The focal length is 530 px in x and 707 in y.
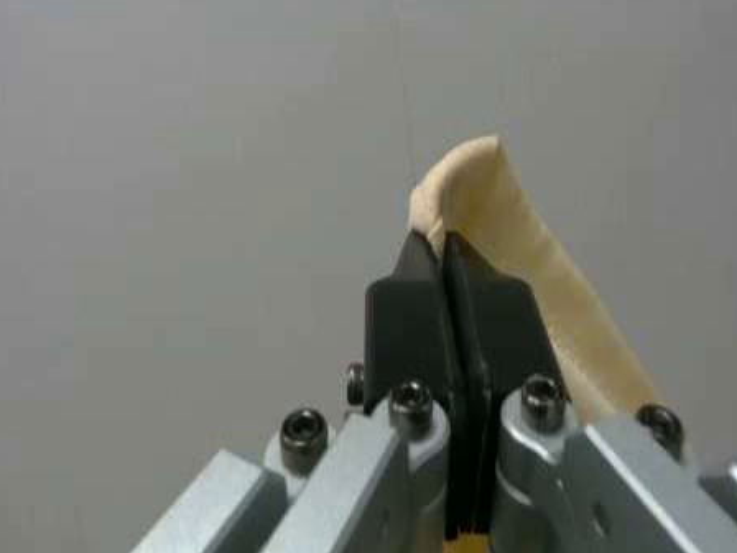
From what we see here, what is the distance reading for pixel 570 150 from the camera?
2.165ft

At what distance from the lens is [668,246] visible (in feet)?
2.183

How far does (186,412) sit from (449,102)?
427 millimetres

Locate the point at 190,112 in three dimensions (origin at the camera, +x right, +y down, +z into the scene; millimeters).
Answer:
(-212, -146, 639)

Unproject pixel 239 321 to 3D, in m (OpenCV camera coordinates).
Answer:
(-0.157, 0.041, 0.657)

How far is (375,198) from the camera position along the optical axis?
0.660m

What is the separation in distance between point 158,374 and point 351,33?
38.8cm

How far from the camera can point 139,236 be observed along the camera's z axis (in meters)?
0.637

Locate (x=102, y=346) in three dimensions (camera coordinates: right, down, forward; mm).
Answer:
(-313, 62, 637)

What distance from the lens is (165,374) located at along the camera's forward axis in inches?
25.53

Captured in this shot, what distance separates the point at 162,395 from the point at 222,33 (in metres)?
0.332

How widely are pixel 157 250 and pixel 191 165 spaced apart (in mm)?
86

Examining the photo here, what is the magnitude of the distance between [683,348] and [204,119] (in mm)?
635

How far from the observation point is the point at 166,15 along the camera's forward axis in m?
0.633

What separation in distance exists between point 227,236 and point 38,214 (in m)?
0.216

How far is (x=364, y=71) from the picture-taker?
0.659 m

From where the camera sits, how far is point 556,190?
2.168ft

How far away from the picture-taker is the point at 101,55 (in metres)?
0.629
